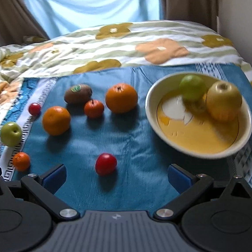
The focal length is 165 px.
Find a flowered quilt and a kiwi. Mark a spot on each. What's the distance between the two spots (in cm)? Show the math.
Flowered quilt: pixel (113, 46), depth ≈ 92.2 cm
Kiwi: pixel (78, 93), depth ≈ 34.2 cm
Difference across the image ≈ 42.8 cm
Depth difference = 92.2 − 34.2 = 58.0 cm
Distance = √(difference across the image² + depth difference²) = √(42.8² + 58.0²) = 72.1 cm
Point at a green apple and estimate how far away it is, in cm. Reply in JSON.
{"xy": [11, 134], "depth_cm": 29.7}
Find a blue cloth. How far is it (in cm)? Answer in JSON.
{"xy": [136, 145], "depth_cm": 26.9}
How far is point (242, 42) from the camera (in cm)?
79.0
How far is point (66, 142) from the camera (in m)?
0.304
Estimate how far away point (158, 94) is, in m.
0.311
